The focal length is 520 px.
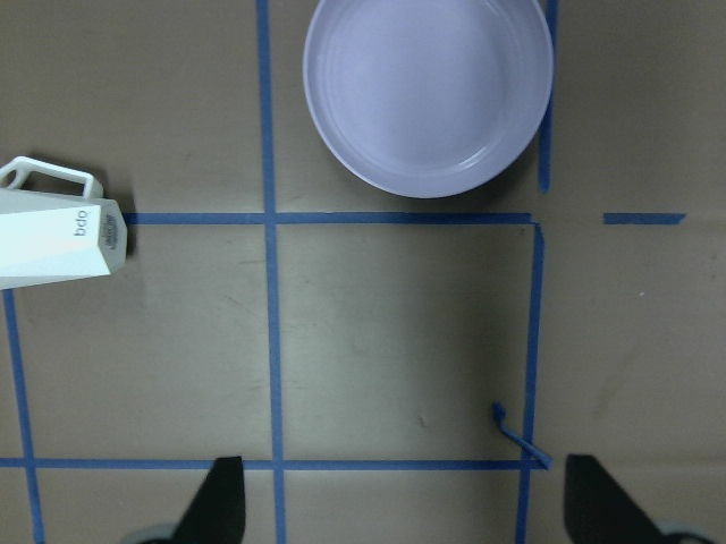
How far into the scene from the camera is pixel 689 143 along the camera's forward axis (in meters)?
0.456

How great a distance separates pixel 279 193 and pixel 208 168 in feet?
0.214

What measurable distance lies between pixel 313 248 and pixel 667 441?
38.9 cm

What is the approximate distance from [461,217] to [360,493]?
0.287 metres

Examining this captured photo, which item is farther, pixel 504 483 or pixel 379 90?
pixel 504 483

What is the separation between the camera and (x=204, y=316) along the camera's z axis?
0.483m

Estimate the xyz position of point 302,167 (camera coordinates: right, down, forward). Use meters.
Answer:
(-0.057, -0.091, 0.458)

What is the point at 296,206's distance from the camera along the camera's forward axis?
1.525 feet

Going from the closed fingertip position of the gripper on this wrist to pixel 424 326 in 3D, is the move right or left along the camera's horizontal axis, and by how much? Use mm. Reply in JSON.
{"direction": "right", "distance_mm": 41}

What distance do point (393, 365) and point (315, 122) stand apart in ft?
0.752

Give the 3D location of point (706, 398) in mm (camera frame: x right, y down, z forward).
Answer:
(323, 122, 500)

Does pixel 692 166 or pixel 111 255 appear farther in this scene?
pixel 692 166

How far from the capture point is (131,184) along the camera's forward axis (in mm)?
461

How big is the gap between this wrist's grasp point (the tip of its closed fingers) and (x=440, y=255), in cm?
32.6

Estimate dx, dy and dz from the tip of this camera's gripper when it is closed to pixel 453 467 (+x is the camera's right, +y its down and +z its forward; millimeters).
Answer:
(71, 134, 352)

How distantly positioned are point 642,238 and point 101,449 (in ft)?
1.789

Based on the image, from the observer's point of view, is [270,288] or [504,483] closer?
[270,288]

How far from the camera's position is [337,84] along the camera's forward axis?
43.9 centimetres

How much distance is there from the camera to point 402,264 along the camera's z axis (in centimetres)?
47.5

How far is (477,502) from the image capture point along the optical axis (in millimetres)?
520

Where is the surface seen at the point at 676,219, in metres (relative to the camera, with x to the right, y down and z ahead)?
(0.276, -0.046, 0.468)

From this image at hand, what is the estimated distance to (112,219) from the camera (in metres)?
0.435

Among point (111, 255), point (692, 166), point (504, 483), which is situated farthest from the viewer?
point (504, 483)

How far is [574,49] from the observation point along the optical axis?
0.441m

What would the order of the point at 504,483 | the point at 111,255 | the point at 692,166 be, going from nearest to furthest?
the point at 111,255, the point at 692,166, the point at 504,483

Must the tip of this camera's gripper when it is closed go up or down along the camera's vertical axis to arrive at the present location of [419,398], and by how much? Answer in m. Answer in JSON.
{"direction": "down", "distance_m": 0.063}

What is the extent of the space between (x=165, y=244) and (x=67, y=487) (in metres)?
0.268
